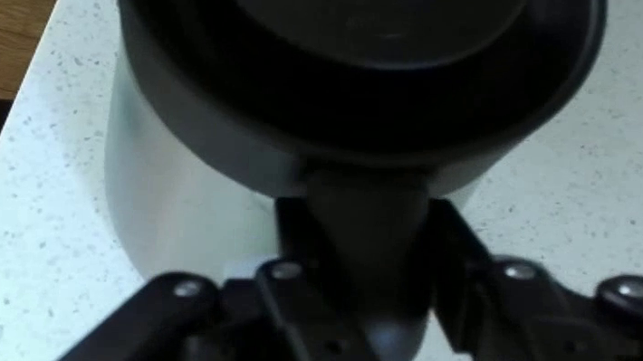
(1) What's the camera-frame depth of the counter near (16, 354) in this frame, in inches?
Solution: roughly 10.7 inches
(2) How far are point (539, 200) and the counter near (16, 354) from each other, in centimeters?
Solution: roughly 26.5 centimeters
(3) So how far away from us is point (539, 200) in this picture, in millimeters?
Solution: roughly 360 millimeters
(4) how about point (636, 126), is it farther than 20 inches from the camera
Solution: nope
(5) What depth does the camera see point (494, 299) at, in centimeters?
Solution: roughly 12.6 centimeters
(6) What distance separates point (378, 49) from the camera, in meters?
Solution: roughly 0.143 meters
